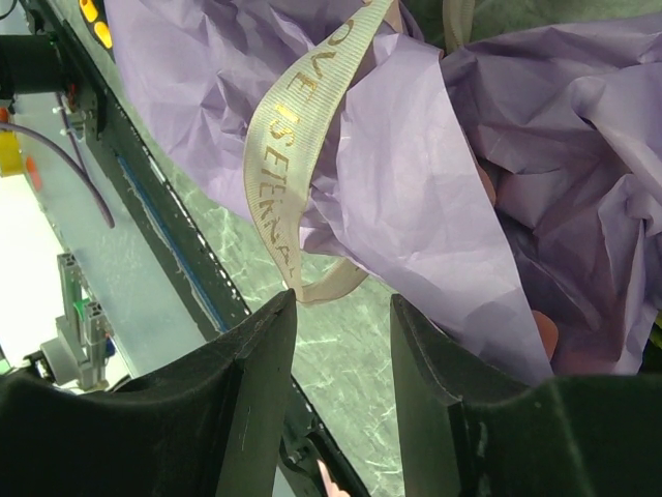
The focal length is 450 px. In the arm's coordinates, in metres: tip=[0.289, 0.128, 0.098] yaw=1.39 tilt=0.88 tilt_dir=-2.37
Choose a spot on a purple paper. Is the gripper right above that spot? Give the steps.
Purple paper: pixel (622, 113)
Where the gripper would land: (480, 233)
Error right in the picture ≈ 0.060 m
Error up in the picture ≈ 0.063 m
Picture right, in the arm's axes = (cos(yaw), sin(yaw)) = (cos(1.39), sin(1.39)) = (0.180, 0.984)
Picture up, in the arm's axes = (-sin(yaw), cos(yaw)) = (-0.984, 0.180)
Move = error right · picture right + error up · picture up = 0.060 · (0.180, 0.984) + 0.063 · (-0.984, 0.180) = (-0.051, 0.070) m
Target = tip + move = (0.289, 0.128) + (-0.051, 0.070) = (0.238, 0.198) m
Length of the move = √((-0.051)² + 0.070²) = 0.087 m
Lined up (within 0.02 m)? 0.087 ≥ 0.02, so no
